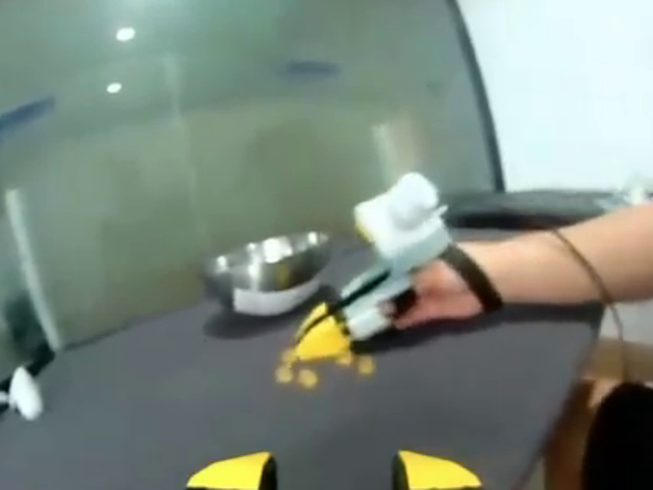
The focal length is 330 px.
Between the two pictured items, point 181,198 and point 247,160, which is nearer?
point 181,198

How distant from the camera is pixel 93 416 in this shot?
0.871 feet

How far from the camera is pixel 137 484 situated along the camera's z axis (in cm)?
16.5

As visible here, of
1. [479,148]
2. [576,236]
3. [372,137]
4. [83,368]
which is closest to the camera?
[576,236]

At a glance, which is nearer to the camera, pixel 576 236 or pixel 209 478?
pixel 209 478

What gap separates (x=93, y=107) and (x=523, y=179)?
1.67 meters

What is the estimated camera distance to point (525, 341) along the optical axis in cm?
25.2

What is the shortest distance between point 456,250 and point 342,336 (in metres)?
0.13

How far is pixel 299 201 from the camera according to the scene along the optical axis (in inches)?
34.66

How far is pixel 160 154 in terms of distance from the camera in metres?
0.67

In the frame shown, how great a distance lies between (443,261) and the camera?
29.0cm

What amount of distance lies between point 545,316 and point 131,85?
2.865 ft

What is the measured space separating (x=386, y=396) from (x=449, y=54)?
1.51 metres

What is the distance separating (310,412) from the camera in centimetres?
23.0

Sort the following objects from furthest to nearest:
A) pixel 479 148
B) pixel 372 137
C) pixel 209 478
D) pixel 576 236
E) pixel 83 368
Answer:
pixel 479 148, pixel 372 137, pixel 83 368, pixel 576 236, pixel 209 478

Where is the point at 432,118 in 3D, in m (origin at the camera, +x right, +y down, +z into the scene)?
(0.402, -0.503, 1.186)

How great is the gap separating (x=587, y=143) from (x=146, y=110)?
1608mm

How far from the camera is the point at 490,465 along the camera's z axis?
13.9 centimetres

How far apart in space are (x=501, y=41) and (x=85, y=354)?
189.9cm

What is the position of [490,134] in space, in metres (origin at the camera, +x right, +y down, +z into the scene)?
(0.789, -0.571, 1.435)

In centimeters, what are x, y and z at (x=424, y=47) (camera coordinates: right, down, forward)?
(38.9, -83.2, 116.2)

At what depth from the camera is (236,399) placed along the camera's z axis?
267 millimetres
